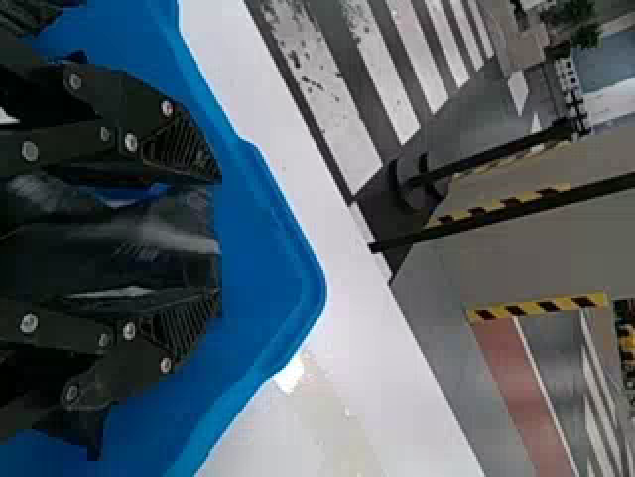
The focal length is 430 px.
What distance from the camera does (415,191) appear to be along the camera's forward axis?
97.93 inches

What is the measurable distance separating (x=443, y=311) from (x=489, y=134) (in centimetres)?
263.2

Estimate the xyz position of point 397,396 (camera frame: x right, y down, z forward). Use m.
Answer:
(0.095, 0.185, 0.496)

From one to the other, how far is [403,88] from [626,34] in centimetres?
987.6

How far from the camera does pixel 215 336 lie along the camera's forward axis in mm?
286

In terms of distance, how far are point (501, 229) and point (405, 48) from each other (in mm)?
1470

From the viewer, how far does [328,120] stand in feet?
6.391

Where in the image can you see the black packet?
(116, 245)

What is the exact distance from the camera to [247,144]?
0.278 metres

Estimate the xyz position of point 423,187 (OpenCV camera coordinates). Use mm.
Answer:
(658, -314, 2605)

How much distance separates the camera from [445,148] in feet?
10.249

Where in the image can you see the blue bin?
(278, 239)

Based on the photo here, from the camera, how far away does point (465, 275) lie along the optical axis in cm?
252.2

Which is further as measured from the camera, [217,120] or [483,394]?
[483,394]

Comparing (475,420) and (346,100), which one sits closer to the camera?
(346,100)

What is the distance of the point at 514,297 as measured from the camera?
7.985 feet

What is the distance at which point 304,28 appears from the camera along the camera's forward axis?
1.957m

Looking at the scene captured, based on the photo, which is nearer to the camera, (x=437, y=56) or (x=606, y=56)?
(x=437, y=56)

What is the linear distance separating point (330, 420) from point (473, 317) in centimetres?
245.3
